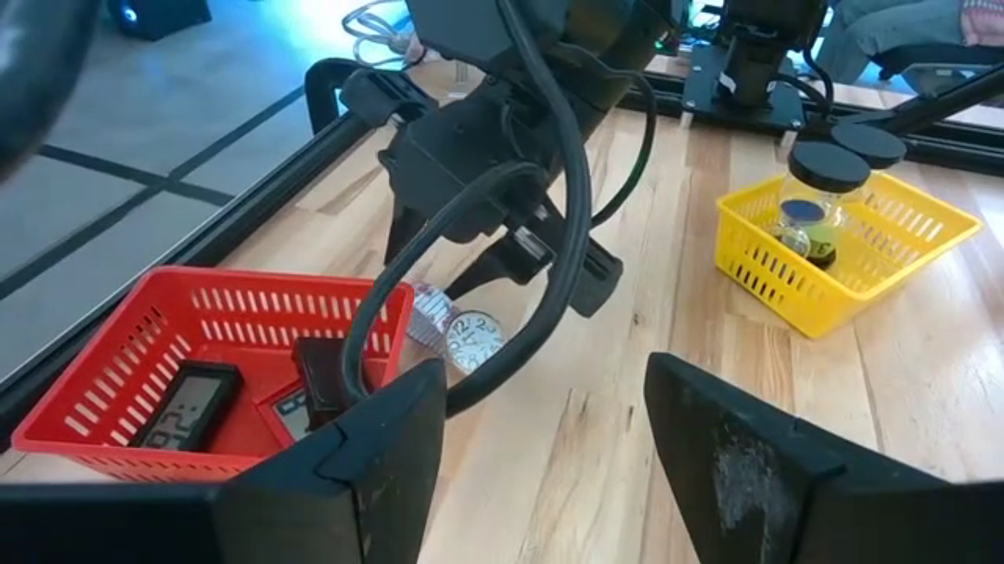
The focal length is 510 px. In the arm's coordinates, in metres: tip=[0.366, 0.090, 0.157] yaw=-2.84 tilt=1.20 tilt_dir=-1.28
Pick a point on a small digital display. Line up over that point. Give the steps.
Small digital display: at (185, 397)
Going straight down, the gripper lands: below the image
Offset right in the image ~ -0.180 m
Offset up in the image ~ 0.095 m
Image right, in the arm's axes = (cos(yaw), sin(yaw)) = (cos(-2.84), sin(-2.84)) = (-0.955, -0.297)
Image up, in the arm's axes = (-sin(yaw), cos(yaw)) = (0.297, -0.955)
Move = offset right * image right + offset up * image up = -0.180 * (-0.955, -0.297) + 0.095 * (0.297, -0.955) = (0.200, -0.037) m
New position = tip + move = (0.366, 0.090) + (0.200, -0.037) = (0.566, 0.053) m
Length of the move = sqrt(0.200**2 + (-0.037)**2) = 0.203 m
Already lined up (within 0.02 m)? 0.203 >= 0.02, so no
